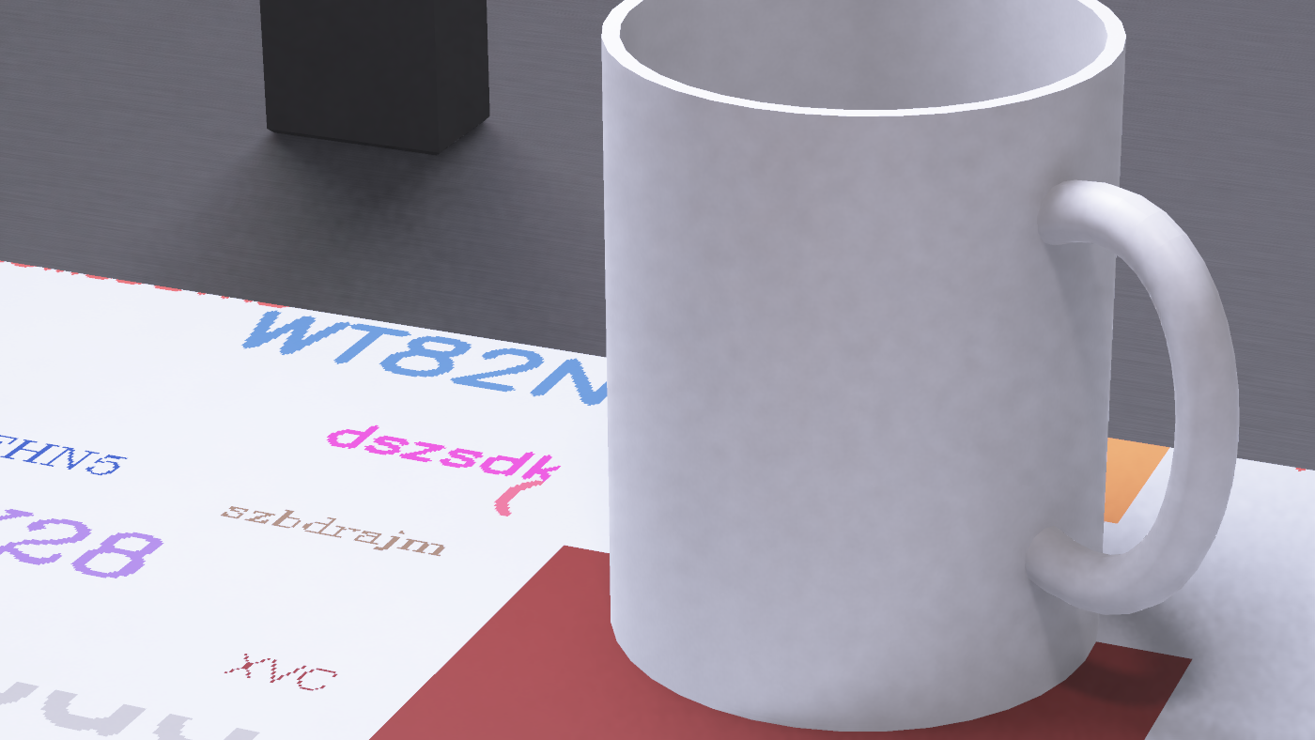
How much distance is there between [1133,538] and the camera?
65.9 cm

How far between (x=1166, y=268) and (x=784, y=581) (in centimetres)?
8.4

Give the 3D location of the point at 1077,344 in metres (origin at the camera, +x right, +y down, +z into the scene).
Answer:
(0.069, -0.004, 0.583)

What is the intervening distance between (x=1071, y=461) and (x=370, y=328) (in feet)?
0.693

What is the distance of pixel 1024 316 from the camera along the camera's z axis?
0.571 m

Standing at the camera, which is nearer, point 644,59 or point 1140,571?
point 1140,571

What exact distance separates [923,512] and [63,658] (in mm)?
156

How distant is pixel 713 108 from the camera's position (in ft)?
1.829

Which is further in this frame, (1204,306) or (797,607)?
(797,607)

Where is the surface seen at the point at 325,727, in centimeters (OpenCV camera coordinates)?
(-5.6, 6.0, 59.6)

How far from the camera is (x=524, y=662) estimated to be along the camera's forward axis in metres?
0.616

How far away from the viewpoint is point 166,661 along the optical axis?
24.33 inches

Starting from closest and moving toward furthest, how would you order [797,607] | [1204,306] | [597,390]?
1. [1204,306]
2. [797,607]
3. [597,390]

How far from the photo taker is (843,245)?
558 mm

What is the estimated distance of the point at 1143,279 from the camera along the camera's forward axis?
553 mm

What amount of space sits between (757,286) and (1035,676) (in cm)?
8.9

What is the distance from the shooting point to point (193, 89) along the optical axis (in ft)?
9.191

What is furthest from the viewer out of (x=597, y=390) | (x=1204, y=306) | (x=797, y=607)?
(x=597, y=390)

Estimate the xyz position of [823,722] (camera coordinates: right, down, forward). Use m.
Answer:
(0.028, 0.059, 0.593)

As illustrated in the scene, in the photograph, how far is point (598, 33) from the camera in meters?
2.925

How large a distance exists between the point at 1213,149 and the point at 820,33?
2.061m

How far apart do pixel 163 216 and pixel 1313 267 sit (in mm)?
816
